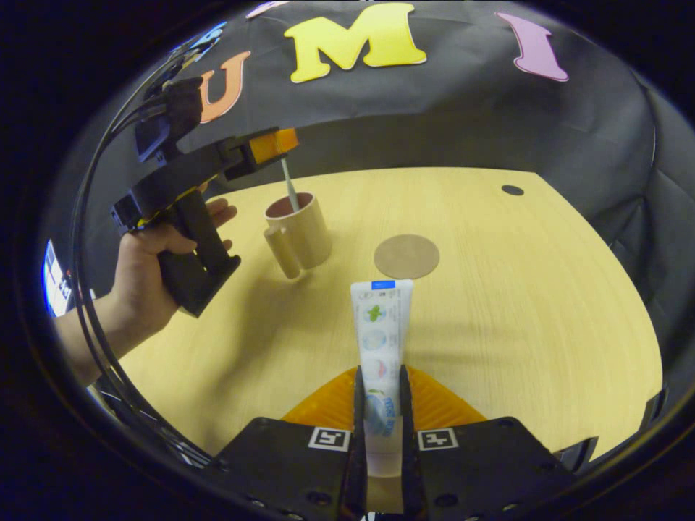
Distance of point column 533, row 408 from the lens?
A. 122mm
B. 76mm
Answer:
A
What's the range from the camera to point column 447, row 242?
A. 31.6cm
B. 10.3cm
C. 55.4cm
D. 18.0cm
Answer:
A
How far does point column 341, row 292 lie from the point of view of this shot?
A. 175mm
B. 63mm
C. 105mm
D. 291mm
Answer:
D
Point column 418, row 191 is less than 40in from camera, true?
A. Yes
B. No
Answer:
A
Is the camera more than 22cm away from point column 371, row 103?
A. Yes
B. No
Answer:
A
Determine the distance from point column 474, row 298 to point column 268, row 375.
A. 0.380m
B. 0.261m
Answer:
B
